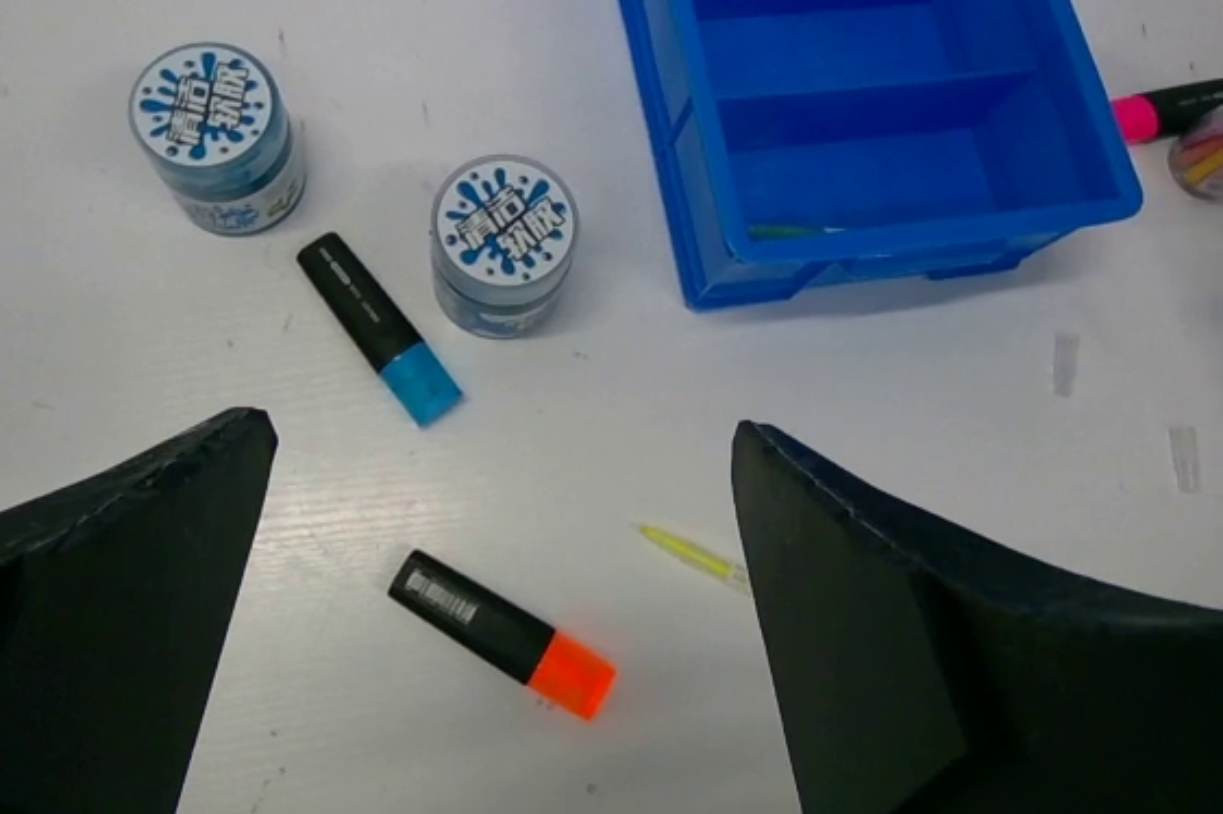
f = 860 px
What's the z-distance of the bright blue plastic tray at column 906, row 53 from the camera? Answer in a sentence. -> The camera is separated from the bright blue plastic tray at column 906, row 53 by 48.5 centimeters.
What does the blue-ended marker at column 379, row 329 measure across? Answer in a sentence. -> The span of the blue-ended marker at column 379, row 329 from edge to edge is 2.4 centimeters.
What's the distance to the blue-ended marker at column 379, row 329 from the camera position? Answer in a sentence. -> From the viewpoint of this photo, the blue-ended marker at column 379, row 329 is 40.1 centimeters away.
